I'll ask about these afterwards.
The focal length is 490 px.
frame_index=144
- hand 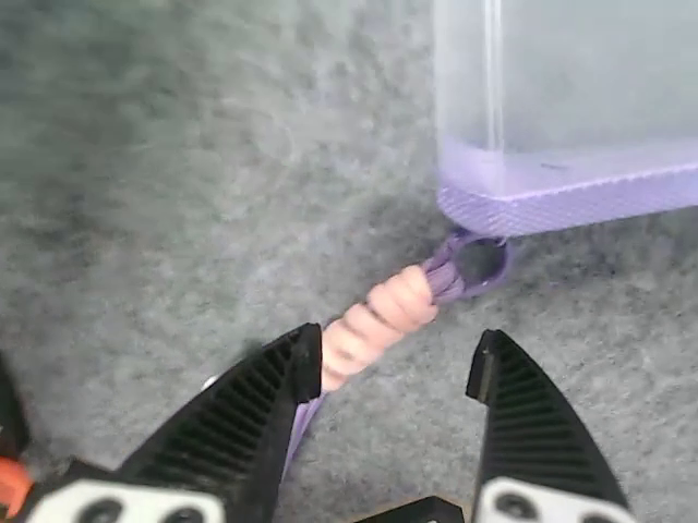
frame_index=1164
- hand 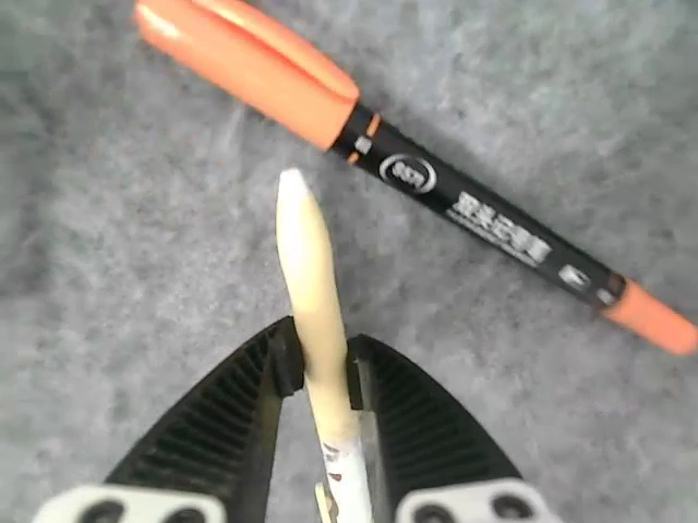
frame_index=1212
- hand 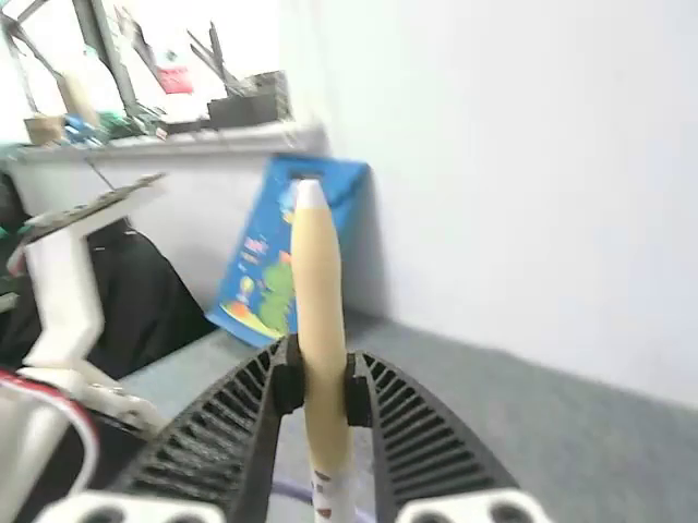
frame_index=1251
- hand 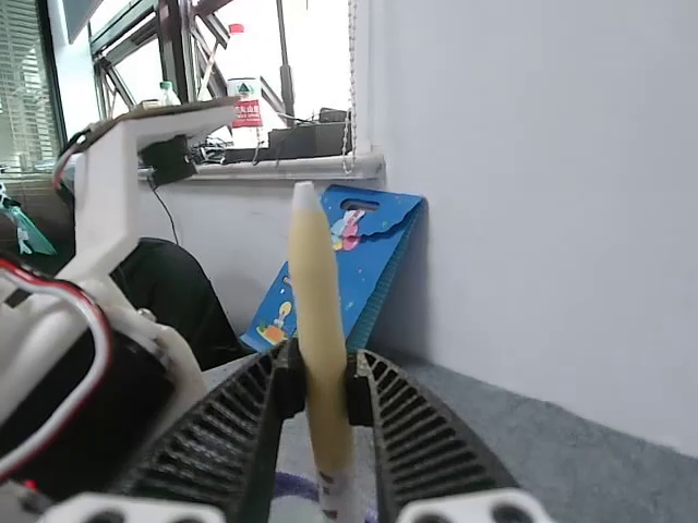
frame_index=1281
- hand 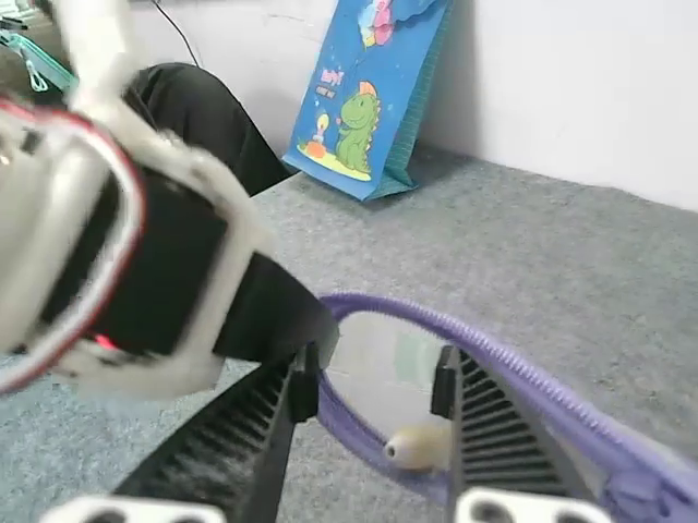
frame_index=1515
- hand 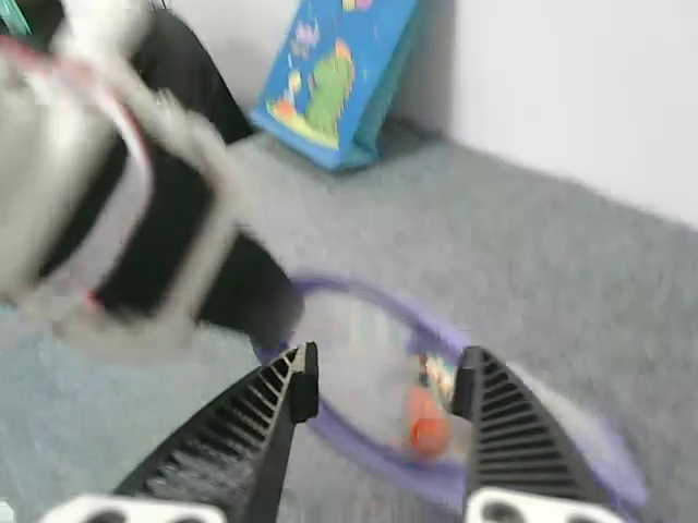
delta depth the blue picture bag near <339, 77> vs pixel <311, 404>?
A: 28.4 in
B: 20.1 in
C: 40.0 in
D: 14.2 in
B: 20.1 in
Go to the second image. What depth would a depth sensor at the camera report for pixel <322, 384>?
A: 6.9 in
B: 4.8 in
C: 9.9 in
B: 4.8 in
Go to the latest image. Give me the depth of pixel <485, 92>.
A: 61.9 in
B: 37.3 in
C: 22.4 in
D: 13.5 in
C: 22.4 in
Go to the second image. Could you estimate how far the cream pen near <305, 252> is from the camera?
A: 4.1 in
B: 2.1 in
A: 4.1 in
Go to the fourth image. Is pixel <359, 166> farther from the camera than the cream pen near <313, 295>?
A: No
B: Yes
B: Yes
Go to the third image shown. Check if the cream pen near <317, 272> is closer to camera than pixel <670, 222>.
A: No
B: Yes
B: Yes
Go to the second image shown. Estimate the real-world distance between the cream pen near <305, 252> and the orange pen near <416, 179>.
1.1 in
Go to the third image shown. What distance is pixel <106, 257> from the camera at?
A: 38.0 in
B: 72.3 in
A: 38.0 in
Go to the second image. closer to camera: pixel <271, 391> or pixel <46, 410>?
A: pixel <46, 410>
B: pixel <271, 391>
B: pixel <271, 391>
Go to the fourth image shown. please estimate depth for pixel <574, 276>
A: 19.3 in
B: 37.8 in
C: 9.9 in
A: 19.3 in
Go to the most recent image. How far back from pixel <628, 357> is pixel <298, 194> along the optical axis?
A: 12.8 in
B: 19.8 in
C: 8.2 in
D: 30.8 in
C: 8.2 in
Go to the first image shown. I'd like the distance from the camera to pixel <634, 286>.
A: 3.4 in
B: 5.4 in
B: 5.4 in
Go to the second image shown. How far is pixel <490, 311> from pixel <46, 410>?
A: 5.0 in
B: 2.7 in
A: 5.0 in
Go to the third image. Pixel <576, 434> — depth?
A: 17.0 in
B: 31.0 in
A: 17.0 in
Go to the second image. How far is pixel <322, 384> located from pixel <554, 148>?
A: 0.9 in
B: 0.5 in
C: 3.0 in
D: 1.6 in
C: 3.0 in
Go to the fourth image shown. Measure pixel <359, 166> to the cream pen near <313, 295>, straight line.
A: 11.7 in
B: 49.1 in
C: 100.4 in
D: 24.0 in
D: 24.0 in
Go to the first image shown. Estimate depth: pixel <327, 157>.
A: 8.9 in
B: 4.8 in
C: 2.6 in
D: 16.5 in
B: 4.8 in
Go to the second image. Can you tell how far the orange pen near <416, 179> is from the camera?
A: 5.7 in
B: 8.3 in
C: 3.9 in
C: 3.9 in
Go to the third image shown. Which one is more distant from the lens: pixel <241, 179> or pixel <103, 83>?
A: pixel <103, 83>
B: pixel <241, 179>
A: pixel <103, 83>
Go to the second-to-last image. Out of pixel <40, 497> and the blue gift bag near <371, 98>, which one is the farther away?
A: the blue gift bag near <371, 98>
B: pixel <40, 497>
A: the blue gift bag near <371, 98>
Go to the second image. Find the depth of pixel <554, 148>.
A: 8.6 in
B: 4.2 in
B: 4.2 in
